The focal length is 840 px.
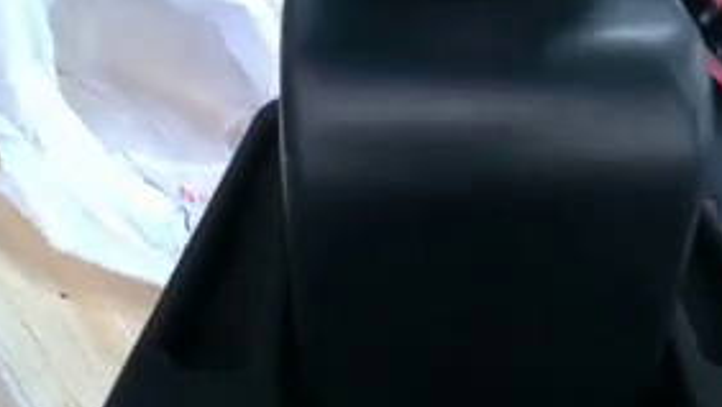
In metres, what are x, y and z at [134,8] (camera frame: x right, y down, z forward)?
(-0.162, -0.140, 0.600)

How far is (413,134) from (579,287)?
0.069 ft

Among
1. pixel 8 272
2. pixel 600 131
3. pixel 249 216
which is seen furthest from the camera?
pixel 8 272

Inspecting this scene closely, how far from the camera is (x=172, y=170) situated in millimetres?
573

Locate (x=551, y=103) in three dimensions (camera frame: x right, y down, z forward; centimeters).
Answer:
(1.5, -0.8, 6.6)

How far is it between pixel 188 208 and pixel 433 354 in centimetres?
48.4

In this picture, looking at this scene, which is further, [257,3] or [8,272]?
[257,3]

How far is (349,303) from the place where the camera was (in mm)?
75

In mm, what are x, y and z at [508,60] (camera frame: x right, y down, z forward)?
(12, -12, 67)

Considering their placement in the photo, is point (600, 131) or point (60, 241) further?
point (60, 241)

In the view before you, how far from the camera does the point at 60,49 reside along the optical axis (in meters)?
0.566

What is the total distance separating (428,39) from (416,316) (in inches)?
0.97

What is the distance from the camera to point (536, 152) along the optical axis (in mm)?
67

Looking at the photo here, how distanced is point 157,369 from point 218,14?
1.852 ft

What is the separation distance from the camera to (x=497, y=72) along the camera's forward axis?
6.7 cm

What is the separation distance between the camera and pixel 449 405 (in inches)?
3.26

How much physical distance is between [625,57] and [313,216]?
0.094 feet

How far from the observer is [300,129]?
0.069 m

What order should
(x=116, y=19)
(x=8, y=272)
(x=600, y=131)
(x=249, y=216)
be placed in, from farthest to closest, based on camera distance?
(x=116, y=19), (x=8, y=272), (x=249, y=216), (x=600, y=131)

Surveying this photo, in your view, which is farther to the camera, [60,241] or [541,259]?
[60,241]

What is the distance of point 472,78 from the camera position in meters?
0.067

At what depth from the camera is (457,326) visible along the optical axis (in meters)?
0.077
